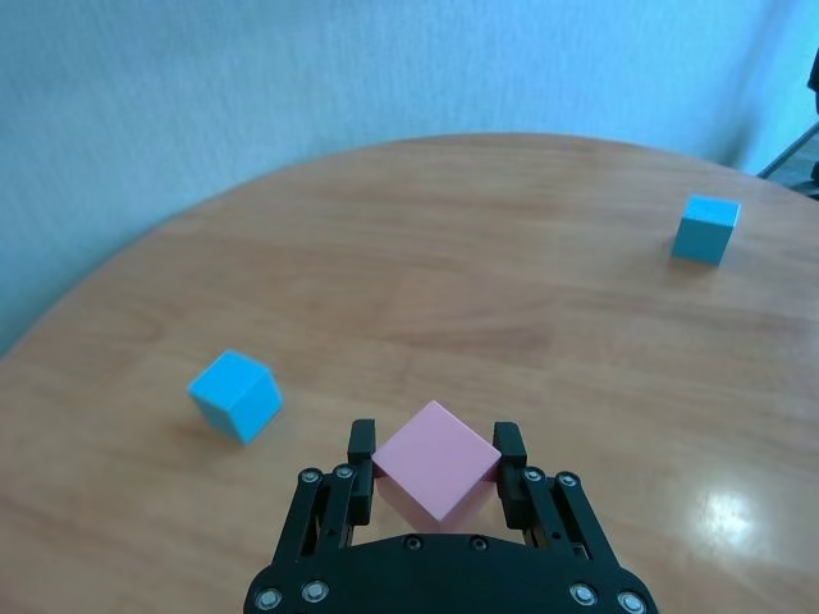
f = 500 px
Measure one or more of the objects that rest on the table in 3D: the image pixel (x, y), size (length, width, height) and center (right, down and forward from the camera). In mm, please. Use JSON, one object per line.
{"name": "blue cube", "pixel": [237, 394], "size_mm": [33, 31, 31], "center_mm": [-89, 50, 259]}

